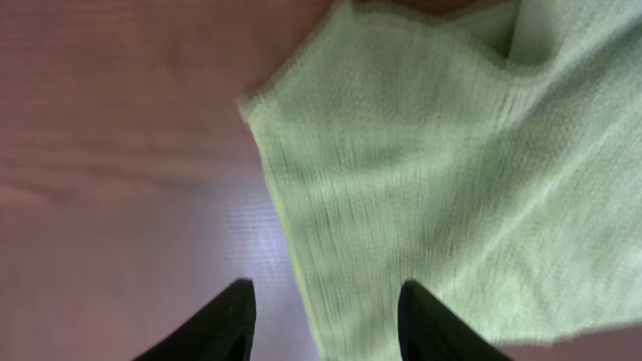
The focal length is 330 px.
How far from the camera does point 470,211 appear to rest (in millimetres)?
188

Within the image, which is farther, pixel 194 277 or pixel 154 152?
pixel 194 277

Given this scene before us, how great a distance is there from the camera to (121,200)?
19.5cm

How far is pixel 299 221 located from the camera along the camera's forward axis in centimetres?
19.4

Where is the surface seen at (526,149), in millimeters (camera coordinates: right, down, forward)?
(112, -17, 178)

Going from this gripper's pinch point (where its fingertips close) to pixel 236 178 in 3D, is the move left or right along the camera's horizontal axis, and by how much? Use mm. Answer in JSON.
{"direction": "left", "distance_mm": 49}

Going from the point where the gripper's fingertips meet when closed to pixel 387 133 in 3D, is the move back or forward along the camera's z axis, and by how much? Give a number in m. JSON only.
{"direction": "forward", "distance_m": 0.083}

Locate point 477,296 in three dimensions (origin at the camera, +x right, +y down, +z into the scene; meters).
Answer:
(0.097, 0.072, 0.203)

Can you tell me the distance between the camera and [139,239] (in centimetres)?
20.2

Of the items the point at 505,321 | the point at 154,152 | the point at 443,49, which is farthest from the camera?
the point at 505,321

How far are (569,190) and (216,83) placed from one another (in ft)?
0.674

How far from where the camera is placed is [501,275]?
198mm

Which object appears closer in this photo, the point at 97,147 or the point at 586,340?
the point at 97,147

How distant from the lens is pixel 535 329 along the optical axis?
0.207 m

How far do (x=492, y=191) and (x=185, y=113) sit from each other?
0.178m

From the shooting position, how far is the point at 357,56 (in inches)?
6.63

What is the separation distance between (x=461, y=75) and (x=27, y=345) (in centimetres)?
33.4

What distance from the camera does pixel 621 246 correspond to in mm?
190

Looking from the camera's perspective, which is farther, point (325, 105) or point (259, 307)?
point (259, 307)

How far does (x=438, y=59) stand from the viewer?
0.167 metres

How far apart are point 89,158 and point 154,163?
0.039 metres

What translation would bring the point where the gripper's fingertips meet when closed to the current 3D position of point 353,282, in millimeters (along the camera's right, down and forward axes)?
(20, 30, 109)

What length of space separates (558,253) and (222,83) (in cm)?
21.8

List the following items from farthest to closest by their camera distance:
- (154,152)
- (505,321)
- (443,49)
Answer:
(505,321), (154,152), (443,49)

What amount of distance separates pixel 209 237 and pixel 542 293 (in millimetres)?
209

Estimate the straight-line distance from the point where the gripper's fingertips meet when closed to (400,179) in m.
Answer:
0.106

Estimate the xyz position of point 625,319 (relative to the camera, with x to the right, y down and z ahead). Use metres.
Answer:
(0.190, 0.087, 0.203)
